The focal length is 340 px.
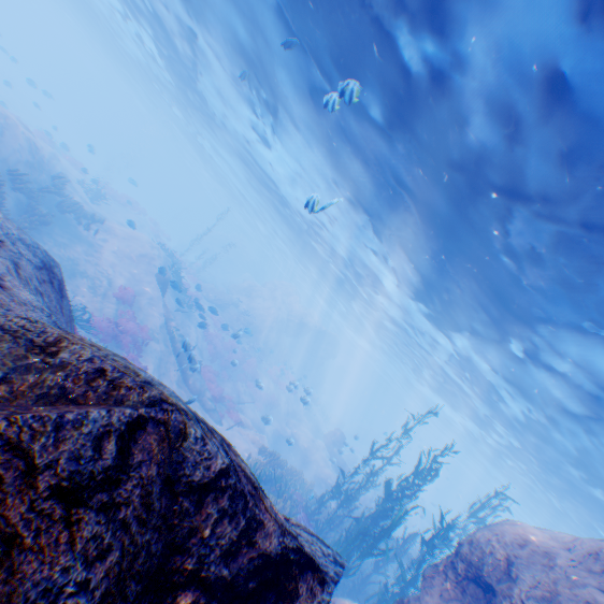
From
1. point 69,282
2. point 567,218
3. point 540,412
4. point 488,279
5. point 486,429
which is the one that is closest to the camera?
point 567,218

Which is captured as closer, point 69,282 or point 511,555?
point 511,555

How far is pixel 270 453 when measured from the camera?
734 inches

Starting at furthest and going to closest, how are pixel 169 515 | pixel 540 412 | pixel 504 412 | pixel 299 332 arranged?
1. pixel 299 332
2. pixel 504 412
3. pixel 540 412
4. pixel 169 515

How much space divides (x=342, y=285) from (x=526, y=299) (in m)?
23.0

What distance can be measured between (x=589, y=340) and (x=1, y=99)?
50987 millimetres

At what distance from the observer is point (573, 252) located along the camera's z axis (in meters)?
8.59

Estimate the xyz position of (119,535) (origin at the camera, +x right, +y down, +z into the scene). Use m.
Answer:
(-0.84, 1.07, 1.52)

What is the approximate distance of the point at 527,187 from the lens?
27.3ft

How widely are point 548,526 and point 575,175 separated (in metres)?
49.4

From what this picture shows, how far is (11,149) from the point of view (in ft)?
51.0

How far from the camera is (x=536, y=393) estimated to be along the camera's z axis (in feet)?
53.1

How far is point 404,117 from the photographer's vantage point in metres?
9.92

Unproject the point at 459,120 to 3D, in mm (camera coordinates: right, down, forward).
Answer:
(3758, -4318, 8494)

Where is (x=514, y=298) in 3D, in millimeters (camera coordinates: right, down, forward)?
(7275, -100, 12027)

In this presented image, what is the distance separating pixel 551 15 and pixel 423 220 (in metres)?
7.64

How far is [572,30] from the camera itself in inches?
219

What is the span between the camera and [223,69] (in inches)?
715

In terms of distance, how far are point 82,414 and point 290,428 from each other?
31561 millimetres

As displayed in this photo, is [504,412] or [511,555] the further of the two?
[504,412]

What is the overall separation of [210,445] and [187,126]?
44.0 m

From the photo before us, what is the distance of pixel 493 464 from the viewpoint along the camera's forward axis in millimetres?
39552

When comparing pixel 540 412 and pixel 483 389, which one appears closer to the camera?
pixel 540 412
